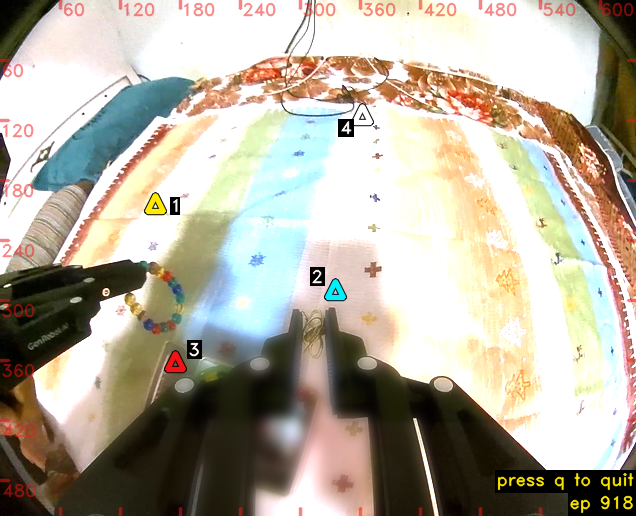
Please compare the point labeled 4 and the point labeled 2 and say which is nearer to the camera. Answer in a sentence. The point labeled 2 is nearer the lens.
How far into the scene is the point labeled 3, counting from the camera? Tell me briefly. Maybe 7.2 inches.
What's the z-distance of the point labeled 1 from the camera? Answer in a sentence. That's 15.0 inches.
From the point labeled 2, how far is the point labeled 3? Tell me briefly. ~7.1 inches
